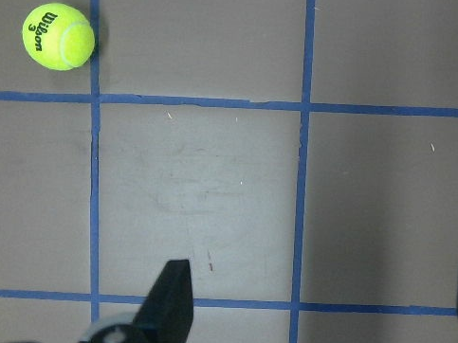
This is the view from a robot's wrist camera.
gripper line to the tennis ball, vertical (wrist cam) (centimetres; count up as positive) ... 10.4
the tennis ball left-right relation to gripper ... left
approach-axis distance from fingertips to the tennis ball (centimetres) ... 30.2
